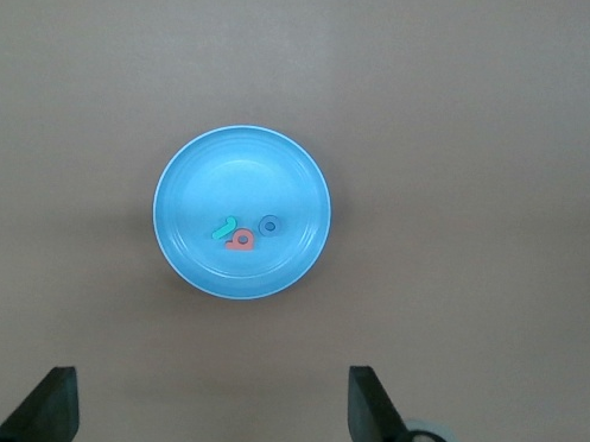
To face the blue plate at <241, 203> head-on, the hand should translate 0.7 centimeters right and 2.9 centimeters up.
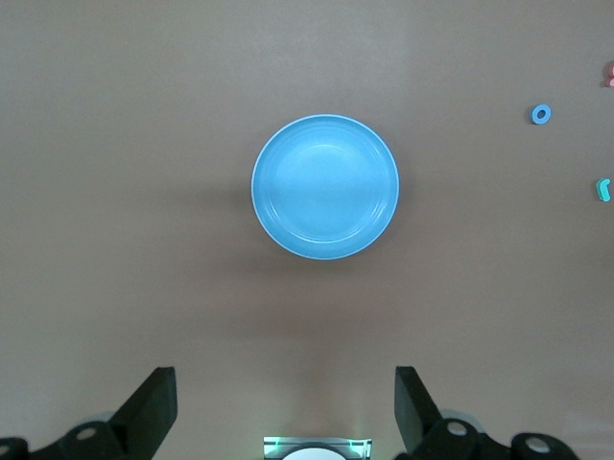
To face the blue plate at <324, 179> head-on, the hand should translate 3.0 centimeters right and 10.6 centimeters up.
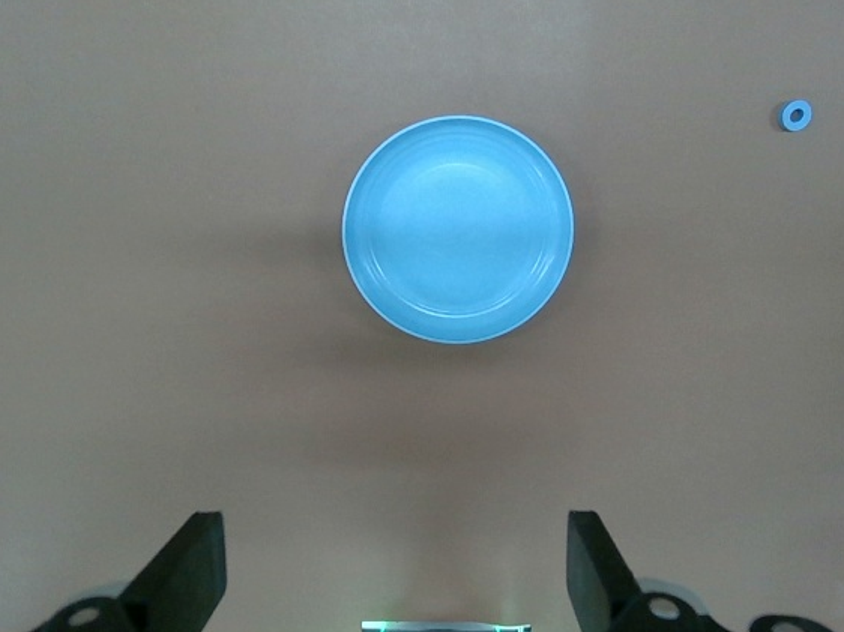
To face the blue plate at <457, 215> head-on, the hand should translate 3.0 centimeters right and 10.9 centimeters up.
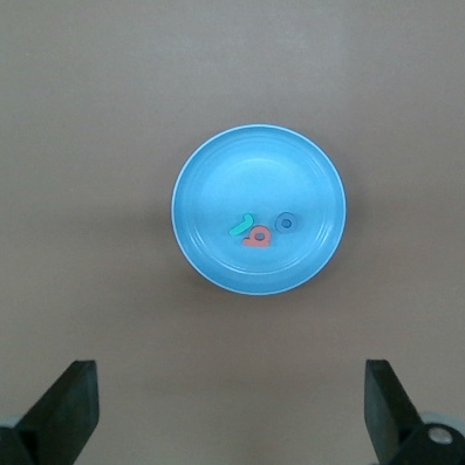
To face the blue plate at <259, 202> head-on, the hand should translate 0.7 centimeters right and 2.6 centimeters up.
